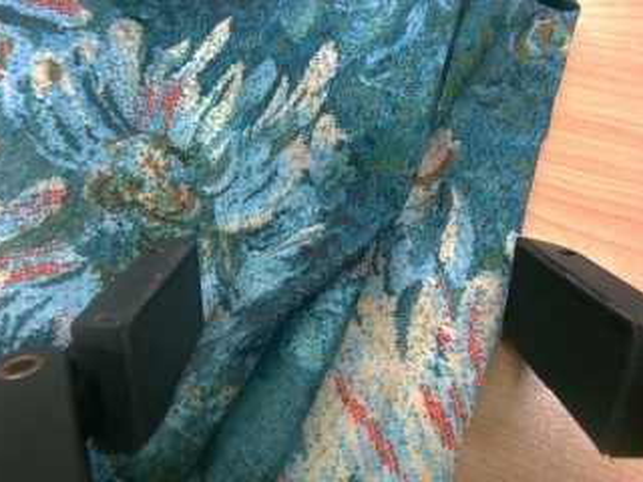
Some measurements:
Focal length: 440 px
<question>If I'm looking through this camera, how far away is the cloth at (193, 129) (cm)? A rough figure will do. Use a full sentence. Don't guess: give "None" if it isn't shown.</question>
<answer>In camera coordinates, the cloth at (193, 129) has a depth of 12 cm.</answer>
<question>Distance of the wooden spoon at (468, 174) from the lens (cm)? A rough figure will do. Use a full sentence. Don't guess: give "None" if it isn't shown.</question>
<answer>None</answer>
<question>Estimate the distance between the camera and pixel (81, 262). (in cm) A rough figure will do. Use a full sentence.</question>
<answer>The distance from the camera to pixel (81, 262) comes out to 11 cm.</answer>
